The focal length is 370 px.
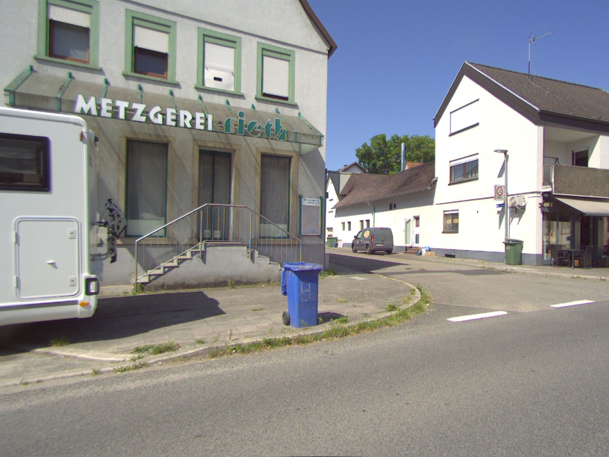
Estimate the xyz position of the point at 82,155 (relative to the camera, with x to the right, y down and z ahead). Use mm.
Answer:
(-2733, -868, 4761)

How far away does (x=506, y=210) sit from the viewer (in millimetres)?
17325

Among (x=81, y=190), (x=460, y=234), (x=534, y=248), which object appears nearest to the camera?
(x=81, y=190)

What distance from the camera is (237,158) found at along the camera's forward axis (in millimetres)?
10560

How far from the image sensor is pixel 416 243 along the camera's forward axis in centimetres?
2449

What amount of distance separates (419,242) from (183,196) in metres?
17.9

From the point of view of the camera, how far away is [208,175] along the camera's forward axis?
10.9 m

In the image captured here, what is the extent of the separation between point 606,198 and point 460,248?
272 inches

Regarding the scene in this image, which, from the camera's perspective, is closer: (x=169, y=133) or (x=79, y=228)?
(x=79, y=228)

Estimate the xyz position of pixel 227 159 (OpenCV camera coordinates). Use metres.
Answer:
(-2.27, -1.95, 11.13)

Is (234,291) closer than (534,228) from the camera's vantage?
Yes

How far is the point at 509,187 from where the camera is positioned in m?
17.1

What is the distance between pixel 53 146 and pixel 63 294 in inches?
68.5

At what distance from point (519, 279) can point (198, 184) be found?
9937 millimetres

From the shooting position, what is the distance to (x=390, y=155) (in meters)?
54.6

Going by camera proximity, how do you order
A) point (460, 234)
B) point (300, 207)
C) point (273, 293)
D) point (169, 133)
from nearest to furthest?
point (273, 293)
point (169, 133)
point (300, 207)
point (460, 234)

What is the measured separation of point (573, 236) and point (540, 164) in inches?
146

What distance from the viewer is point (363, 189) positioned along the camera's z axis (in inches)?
1390

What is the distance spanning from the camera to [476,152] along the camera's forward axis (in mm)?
19212

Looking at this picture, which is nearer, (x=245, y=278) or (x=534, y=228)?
(x=245, y=278)

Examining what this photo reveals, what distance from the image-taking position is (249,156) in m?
10.7

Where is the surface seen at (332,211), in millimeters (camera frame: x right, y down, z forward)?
(3131, -1850, 42068)

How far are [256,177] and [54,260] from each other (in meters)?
6.53
